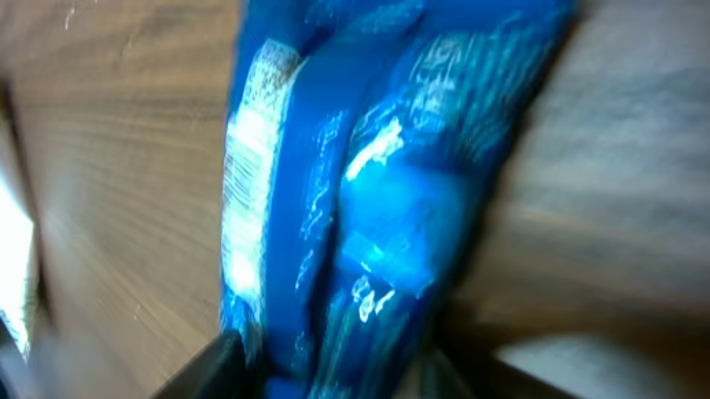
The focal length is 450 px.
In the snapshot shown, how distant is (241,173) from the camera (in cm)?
7.9

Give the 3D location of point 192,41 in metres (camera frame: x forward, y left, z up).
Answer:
(0.132, 0.049, 0.048)

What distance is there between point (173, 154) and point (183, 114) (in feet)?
0.06

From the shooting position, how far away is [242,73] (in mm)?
79

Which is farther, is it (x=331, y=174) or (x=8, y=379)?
(x=8, y=379)

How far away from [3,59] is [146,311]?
206 mm

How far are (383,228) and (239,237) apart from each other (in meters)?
0.03

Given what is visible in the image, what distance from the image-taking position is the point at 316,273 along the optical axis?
0.240 ft

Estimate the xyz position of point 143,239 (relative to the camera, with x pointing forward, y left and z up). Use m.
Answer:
(0.189, 0.092, -0.017)

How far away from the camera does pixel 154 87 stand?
6.05 inches

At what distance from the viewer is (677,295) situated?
0.222 feet

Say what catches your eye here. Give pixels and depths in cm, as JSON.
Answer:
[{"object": "packet", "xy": [363, 207], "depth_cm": 6.8}]

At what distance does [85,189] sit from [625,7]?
242 mm

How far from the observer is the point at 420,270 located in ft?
0.23

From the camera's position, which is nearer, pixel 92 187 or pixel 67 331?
pixel 92 187

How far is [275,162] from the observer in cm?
7.1

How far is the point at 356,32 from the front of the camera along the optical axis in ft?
0.24
